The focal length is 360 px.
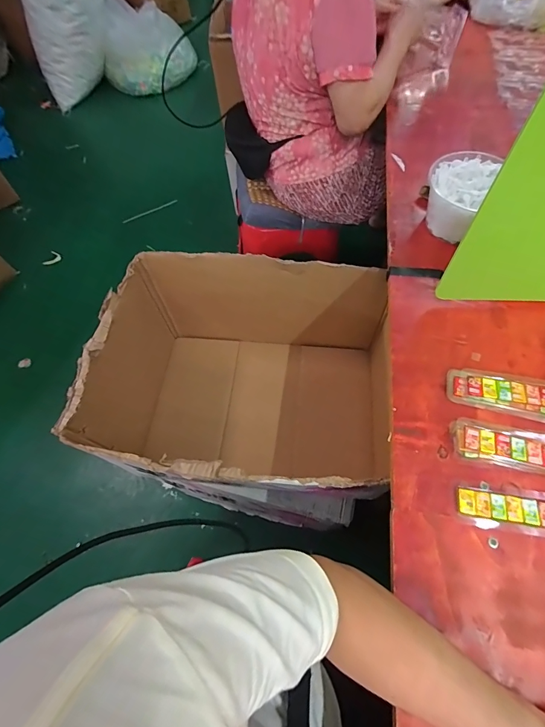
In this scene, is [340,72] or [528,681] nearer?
[528,681]

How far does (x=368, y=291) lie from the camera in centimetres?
70.0

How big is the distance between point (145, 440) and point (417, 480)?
23.33 inches

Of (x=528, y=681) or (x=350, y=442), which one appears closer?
(x=528, y=681)

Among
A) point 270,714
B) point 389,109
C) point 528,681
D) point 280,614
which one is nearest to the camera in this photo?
point 280,614

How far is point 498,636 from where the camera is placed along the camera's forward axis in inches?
14.59

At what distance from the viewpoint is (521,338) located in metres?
0.504

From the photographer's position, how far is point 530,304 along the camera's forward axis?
524 millimetres

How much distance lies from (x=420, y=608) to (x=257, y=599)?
232 mm

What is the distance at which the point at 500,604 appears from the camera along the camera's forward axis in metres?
0.381

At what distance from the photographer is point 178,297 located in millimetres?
782

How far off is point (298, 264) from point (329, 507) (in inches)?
19.79

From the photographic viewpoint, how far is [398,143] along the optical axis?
72.1 cm

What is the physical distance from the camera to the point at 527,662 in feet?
1.181

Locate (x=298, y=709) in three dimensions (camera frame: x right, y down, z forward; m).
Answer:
(0.029, 0.370, 0.413)

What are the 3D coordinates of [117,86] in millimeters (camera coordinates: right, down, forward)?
(-974, -1751, 2203)

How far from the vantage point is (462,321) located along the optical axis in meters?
0.525

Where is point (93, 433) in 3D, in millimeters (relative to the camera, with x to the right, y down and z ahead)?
(-300, 115, 623)

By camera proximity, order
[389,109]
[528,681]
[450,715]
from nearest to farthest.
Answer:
[450,715], [528,681], [389,109]

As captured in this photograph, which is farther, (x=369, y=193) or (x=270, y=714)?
(x=369, y=193)

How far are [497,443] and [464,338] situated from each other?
158mm

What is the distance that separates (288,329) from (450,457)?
519 mm

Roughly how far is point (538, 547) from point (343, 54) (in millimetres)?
809
